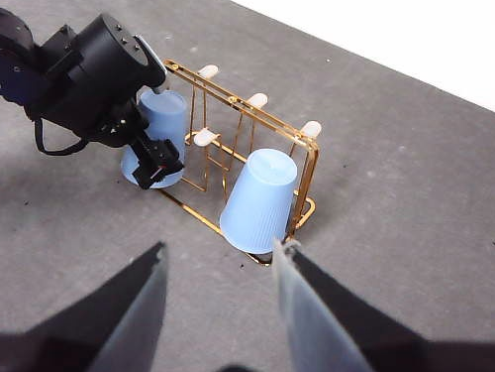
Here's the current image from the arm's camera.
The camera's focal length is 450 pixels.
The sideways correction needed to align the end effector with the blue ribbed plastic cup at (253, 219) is 3 cm to the right.
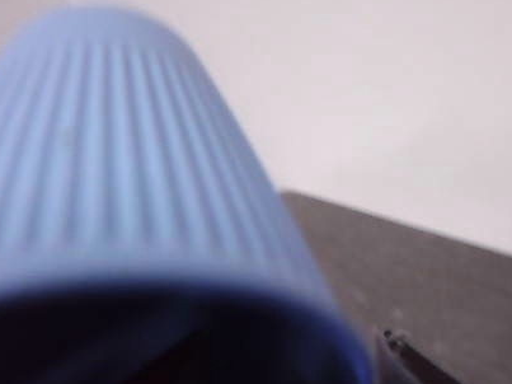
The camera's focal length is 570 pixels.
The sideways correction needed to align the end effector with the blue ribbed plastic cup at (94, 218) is 3 cm to the left.
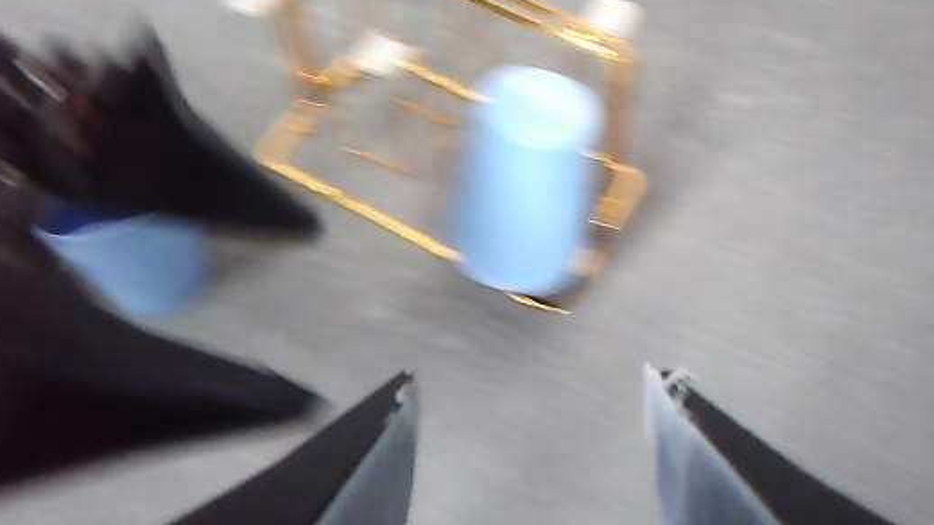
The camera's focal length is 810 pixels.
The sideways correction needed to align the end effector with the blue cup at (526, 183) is 1 cm to the left.
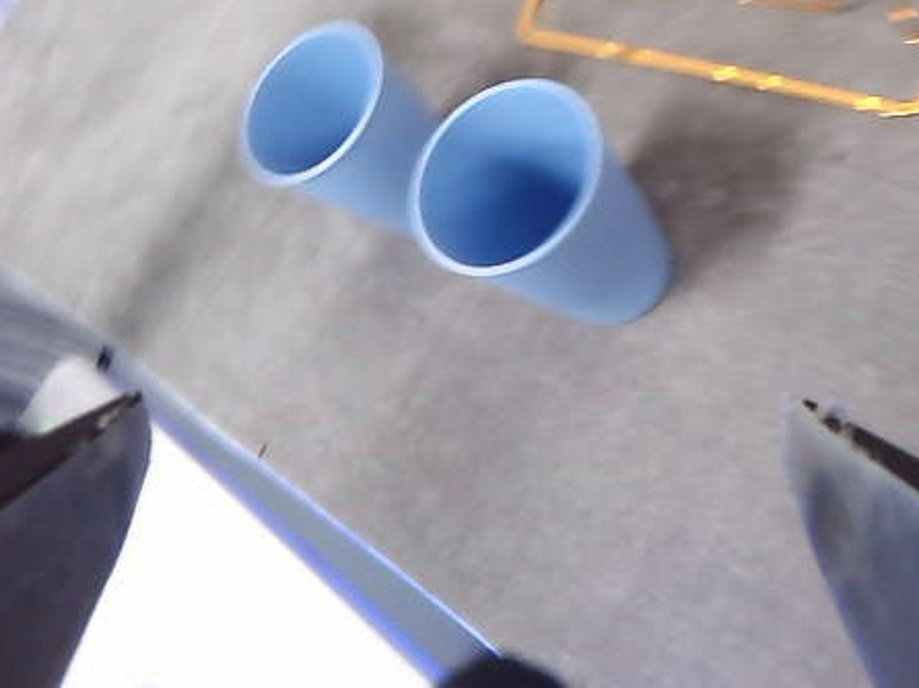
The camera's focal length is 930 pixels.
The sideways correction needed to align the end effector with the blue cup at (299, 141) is 10 cm to the left.
